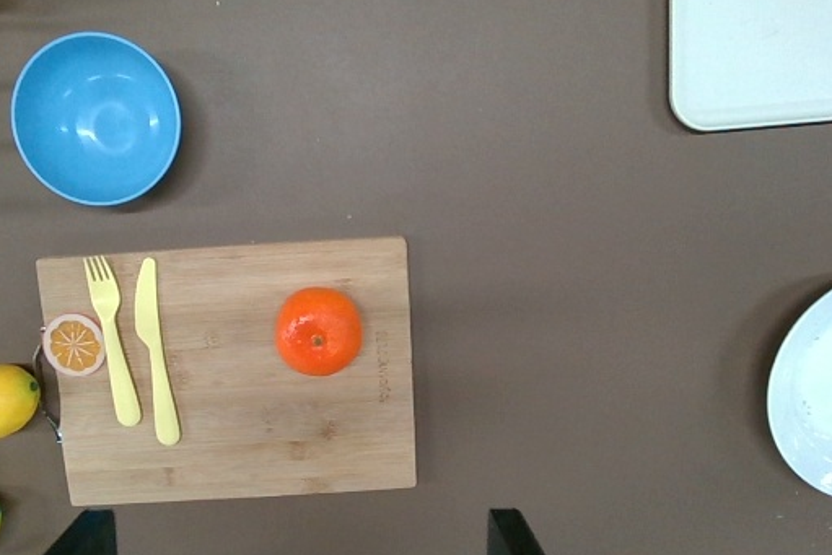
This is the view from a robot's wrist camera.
**Question:** Sliding the wooden cutting board @ (267, 428) straight sideways out of the frame, which way is the shorter trip, right or left?
**Answer:** left

**Question:** Hooking the wooden cutting board @ (267, 428) and towing it leftward across the picture would take it which way, toward the centre or away from the centre?
**Answer:** away from the centre

